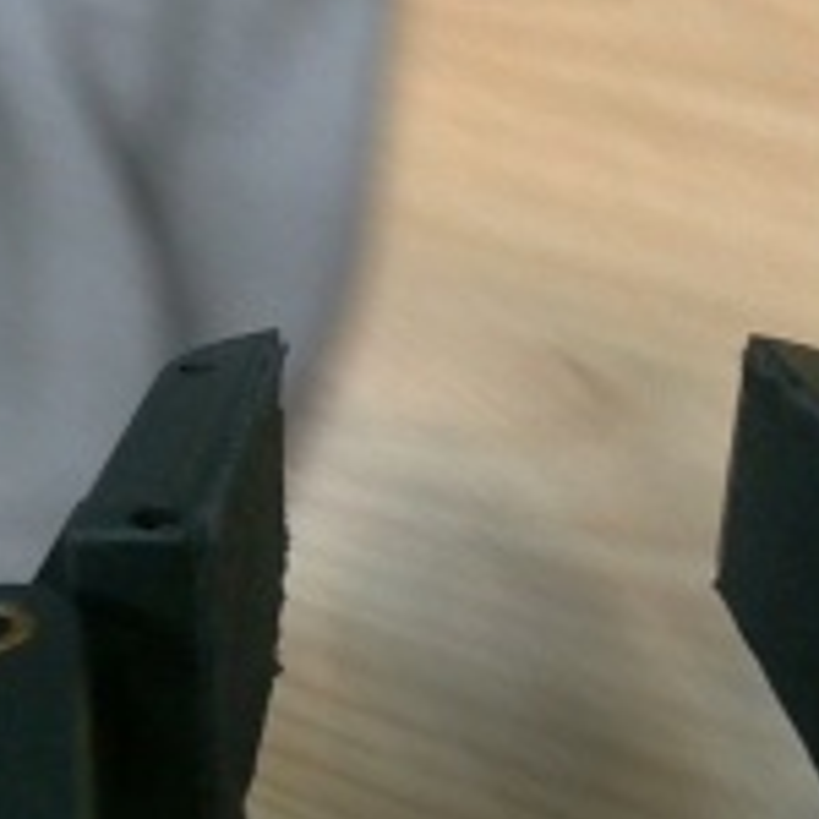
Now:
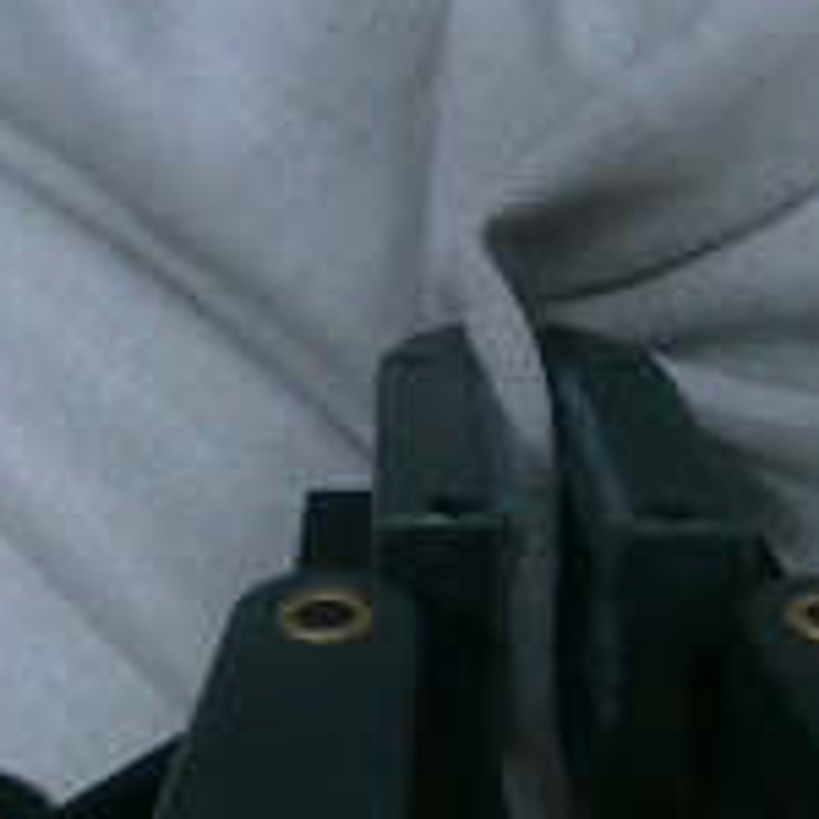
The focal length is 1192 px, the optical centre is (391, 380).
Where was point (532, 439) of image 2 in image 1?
moved
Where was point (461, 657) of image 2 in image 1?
on the gripper
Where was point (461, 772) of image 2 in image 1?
on the gripper
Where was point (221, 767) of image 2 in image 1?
on the gripper
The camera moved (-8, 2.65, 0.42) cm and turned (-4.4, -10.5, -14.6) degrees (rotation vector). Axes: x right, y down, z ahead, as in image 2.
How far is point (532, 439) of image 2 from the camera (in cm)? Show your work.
In image 1: it moved, so can't triangulate
Estimated depth ~ 9.0 cm
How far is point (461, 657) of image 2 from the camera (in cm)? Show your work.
In image 1: it moves with the camera, so can't triangulate
Estimated depth ~ 7.5 cm
